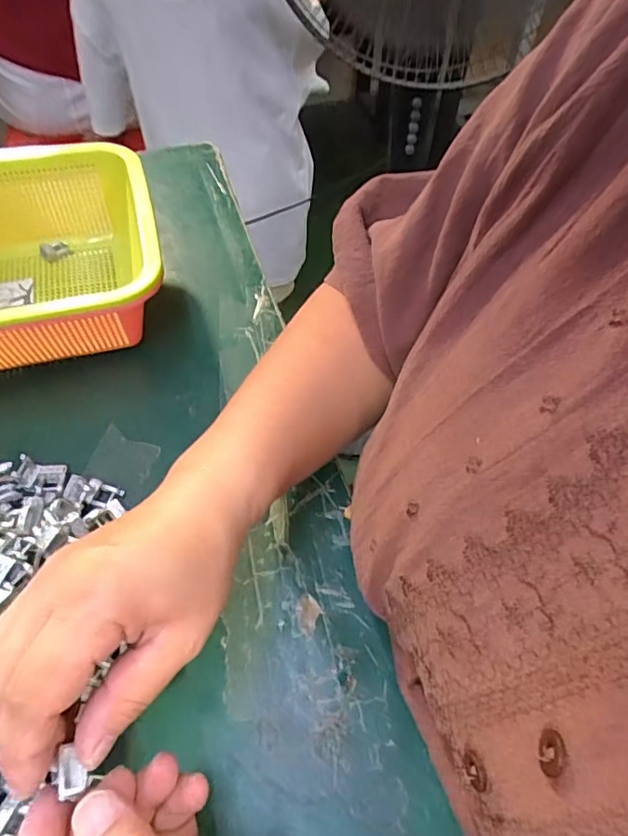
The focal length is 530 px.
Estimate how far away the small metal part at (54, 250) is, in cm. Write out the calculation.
Edges: (40, 254), (72, 249)
Physical size ≈ 2.8 cm
Apparent size = √((72 − 40)² + (254 − 249)²) = 32 px
Distance = focal length × physical size / apparent size = 530 × 2.8 / 32 = 46.4 cm
